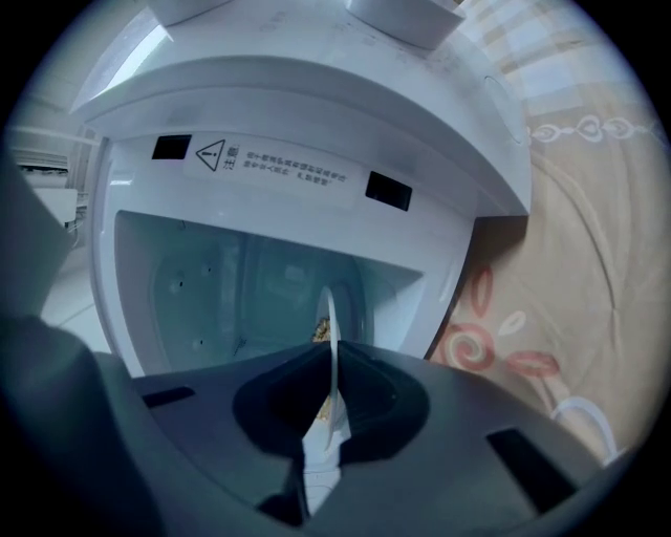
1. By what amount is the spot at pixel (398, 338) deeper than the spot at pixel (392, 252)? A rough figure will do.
About 2 centimeters.
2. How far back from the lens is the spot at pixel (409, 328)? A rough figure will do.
About 8 centimeters.
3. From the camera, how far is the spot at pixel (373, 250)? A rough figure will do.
About 6 centimeters.
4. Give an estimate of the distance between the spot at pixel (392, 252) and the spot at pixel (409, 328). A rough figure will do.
About 5 centimeters.
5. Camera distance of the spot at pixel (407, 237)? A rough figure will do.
About 6 centimeters.
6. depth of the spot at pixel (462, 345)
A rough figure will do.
About 8 centimeters.
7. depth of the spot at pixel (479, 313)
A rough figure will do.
About 8 centimeters.
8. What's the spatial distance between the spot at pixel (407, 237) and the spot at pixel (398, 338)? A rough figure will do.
About 6 centimeters.
